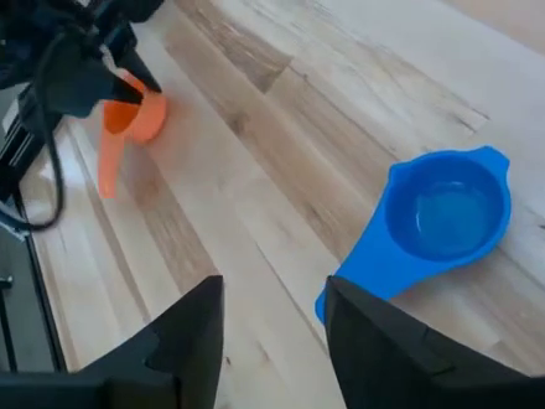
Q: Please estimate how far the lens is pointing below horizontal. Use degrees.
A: Around 54°
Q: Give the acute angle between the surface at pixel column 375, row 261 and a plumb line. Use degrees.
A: Around 85°
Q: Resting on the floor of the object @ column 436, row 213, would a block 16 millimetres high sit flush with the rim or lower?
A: Yes
